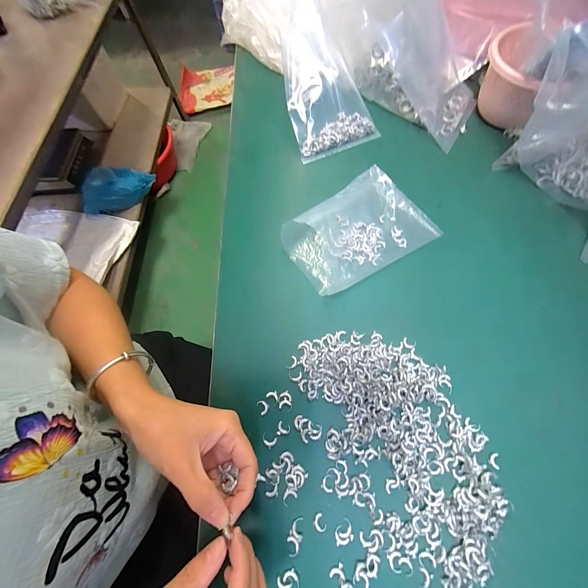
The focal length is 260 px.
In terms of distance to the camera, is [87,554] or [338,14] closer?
[87,554]

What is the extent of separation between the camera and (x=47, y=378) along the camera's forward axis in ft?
0.617

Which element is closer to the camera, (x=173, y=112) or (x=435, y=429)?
(x=435, y=429)

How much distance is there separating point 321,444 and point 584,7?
1.863ft

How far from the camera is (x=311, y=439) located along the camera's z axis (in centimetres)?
27.6

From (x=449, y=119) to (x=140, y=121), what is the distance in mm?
1374

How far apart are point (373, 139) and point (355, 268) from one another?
24.9 cm

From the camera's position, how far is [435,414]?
0.924 ft

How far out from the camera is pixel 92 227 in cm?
102.8

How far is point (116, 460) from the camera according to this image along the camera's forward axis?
227mm

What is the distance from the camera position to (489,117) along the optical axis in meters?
0.423

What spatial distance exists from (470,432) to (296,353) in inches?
7.90

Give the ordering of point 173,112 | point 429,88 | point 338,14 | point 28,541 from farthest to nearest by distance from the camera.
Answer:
point 173,112
point 338,14
point 429,88
point 28,541

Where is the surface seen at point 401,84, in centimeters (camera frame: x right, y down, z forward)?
(18.7, -36.4, 44.9)

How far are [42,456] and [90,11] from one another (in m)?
1.438

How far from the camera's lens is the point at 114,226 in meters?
1.019

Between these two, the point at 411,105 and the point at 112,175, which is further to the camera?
the point at 112,175

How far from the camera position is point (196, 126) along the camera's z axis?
147.8 centimetres

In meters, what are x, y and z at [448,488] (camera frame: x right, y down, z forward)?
(0.154, 0.193, 0.257)

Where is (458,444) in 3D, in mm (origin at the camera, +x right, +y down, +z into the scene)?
(170, 156, 267)

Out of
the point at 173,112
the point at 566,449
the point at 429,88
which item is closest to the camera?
the point at 566,449

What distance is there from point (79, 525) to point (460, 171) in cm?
59.7

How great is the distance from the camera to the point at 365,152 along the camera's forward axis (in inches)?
17.11
